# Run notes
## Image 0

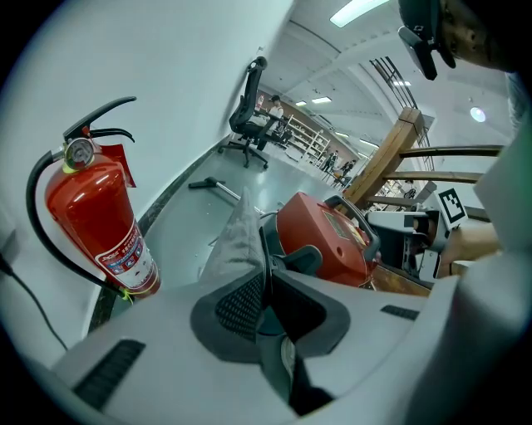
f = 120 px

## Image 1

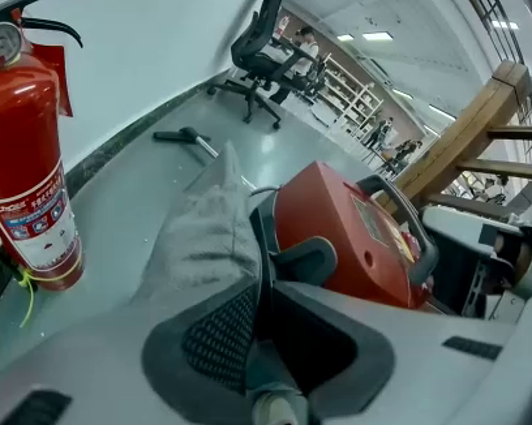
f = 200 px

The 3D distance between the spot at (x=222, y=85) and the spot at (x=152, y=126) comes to 0.87 m.
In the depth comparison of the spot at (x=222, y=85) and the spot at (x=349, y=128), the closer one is the spot at (x=222, y=85).
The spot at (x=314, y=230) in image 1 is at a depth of 0.16 m.
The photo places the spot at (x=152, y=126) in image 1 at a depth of 0.72 m.
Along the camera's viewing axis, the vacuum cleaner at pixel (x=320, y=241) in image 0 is 0.14 m out.
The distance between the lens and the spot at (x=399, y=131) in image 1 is 5.06 m.
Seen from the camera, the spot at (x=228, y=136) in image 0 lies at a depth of 1.90 m.
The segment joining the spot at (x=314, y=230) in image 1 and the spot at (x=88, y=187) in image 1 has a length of 0.60 m.
